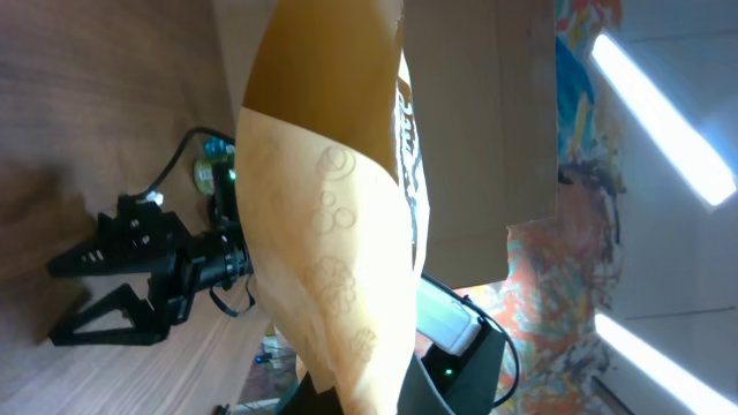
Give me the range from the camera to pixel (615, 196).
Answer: 167 centimetres.
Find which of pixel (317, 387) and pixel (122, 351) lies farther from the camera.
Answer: Pixel (122, 351) is farther.
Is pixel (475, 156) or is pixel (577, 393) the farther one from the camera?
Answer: I'd go with pixel (577, 393).
